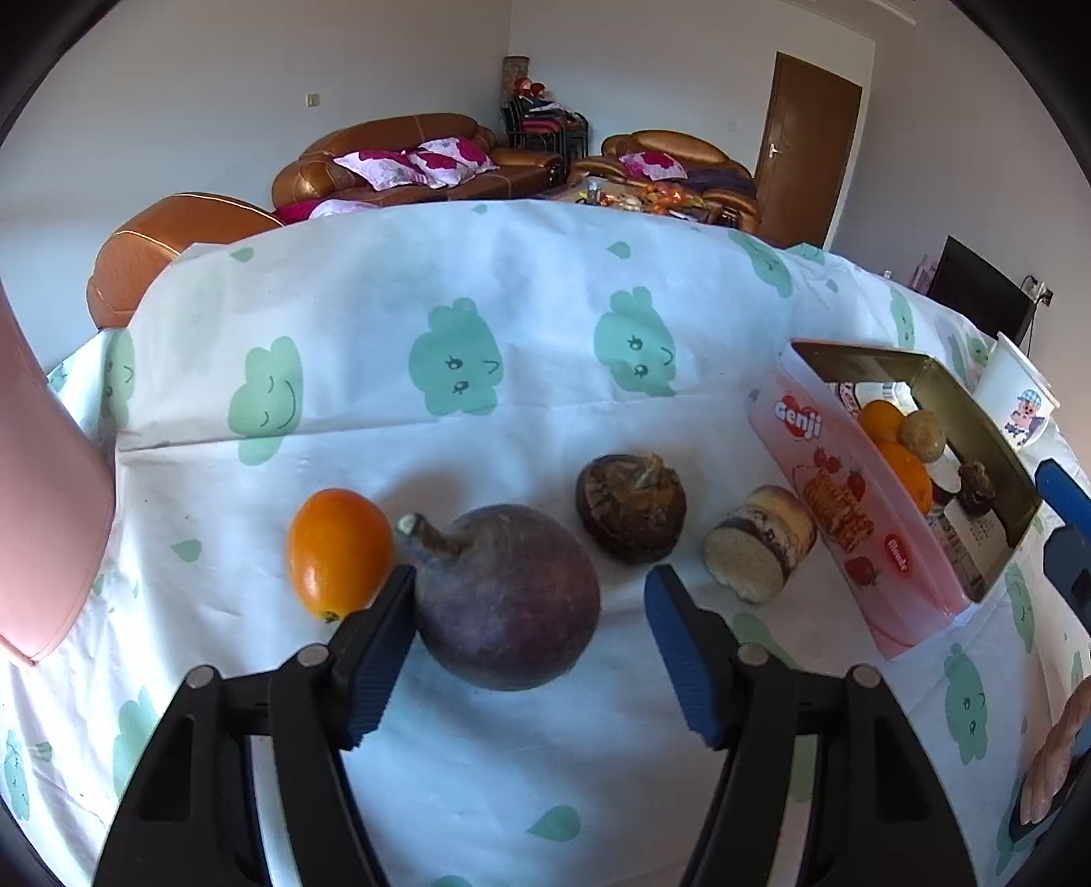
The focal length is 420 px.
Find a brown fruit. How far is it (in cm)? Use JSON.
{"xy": [631, 509], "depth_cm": 13.1}
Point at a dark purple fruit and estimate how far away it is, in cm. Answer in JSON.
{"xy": [509, 601], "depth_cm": 9.0}
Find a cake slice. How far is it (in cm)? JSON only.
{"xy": [757, 546], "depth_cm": 11.5}
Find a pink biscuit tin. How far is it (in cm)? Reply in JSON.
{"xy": [839, 519], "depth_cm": 14.1}
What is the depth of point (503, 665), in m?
0.090
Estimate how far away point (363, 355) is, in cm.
18.2
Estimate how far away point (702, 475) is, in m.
0.169
